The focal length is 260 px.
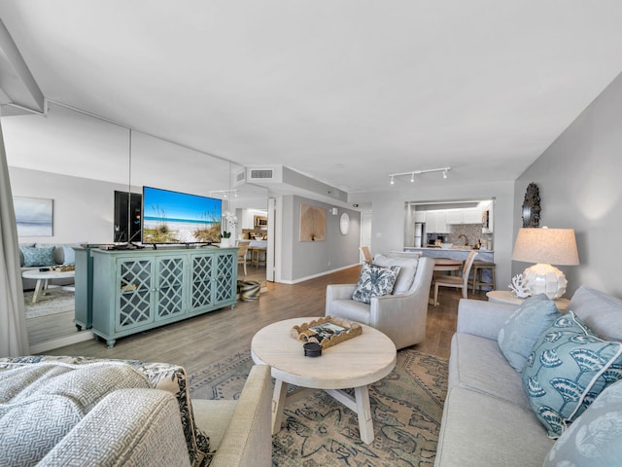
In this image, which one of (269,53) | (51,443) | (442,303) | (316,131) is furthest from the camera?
(442,303)

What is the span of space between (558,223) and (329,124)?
270 centimetres

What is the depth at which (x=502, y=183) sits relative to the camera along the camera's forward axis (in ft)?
17.5

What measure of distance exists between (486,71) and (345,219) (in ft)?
21.1

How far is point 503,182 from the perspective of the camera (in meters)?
5.31

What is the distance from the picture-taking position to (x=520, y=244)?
7.28ft

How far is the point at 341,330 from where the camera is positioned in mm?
1807

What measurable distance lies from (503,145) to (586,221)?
1.48 m

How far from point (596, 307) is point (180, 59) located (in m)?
2.85

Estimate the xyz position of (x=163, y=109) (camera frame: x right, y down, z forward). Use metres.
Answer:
(-1.41, -1.19, 2.48)

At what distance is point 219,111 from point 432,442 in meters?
3.02

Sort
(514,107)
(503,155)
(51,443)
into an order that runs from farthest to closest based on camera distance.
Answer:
1. (503,155)
2. (514,107)
3. (51,443)

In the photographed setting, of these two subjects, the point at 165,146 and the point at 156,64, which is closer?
the point at 156,64

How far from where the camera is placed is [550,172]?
3145mm

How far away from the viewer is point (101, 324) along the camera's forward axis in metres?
2.56

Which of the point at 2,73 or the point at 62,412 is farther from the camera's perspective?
the point at 2,73

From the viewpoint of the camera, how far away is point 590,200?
214 cm

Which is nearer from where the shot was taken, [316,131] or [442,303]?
[316,131]

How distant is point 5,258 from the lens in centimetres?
175

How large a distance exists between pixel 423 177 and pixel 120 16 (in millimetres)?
4958

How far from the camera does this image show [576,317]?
47.7 inches

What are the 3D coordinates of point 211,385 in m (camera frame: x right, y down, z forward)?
(-0.73, 1.12, 1.90)

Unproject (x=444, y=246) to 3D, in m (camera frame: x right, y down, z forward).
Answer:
(3.45, 0.34, 6.68)
